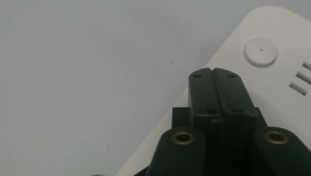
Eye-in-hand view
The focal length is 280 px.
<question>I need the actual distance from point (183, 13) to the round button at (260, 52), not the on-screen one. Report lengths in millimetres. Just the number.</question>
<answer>69</answer>
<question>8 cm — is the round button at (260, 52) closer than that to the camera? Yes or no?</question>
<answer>No.</answer>
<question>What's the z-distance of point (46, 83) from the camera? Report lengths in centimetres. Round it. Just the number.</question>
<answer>16</answer>
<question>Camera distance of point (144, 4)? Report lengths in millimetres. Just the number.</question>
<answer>181</answer>
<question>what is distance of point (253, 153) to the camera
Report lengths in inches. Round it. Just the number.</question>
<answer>3</answer>
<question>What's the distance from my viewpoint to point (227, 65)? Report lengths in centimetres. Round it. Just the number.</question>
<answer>12</answer>
